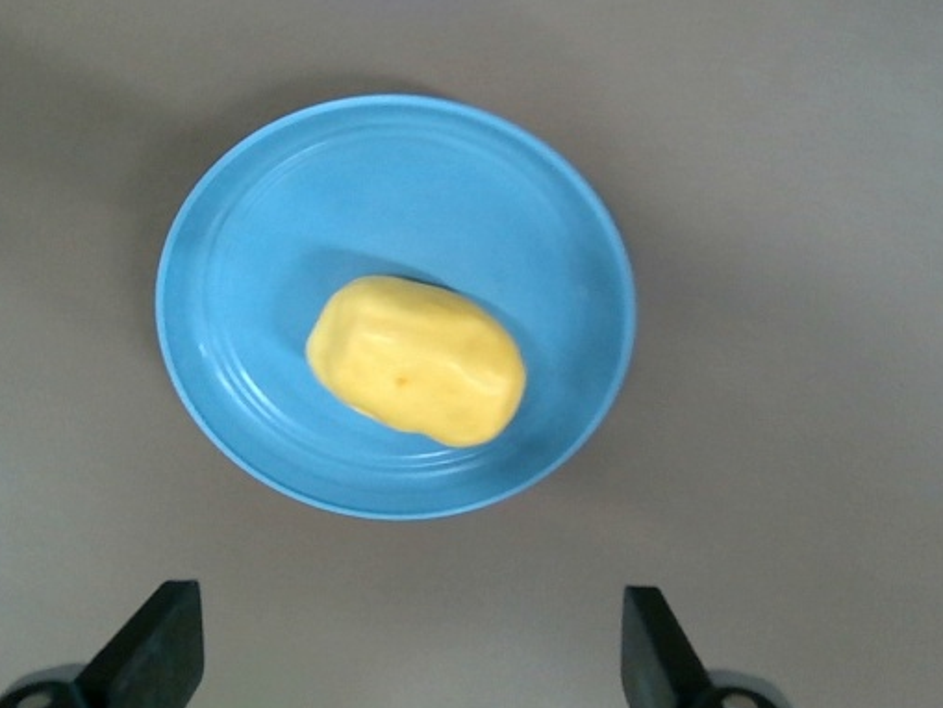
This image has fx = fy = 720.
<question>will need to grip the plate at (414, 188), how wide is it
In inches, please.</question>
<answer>About 7.6 inches across.</answer>
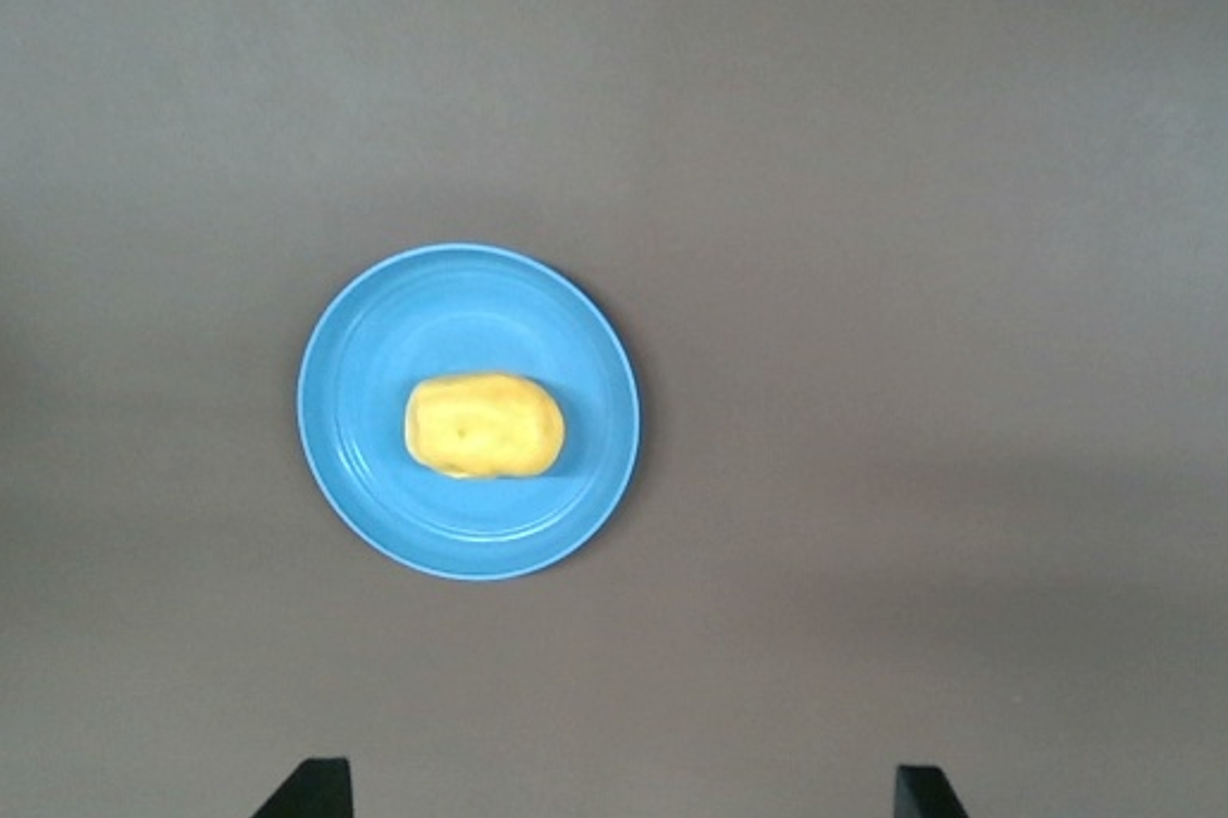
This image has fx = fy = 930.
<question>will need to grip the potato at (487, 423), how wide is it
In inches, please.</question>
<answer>About 2.3 inches across.</answer>
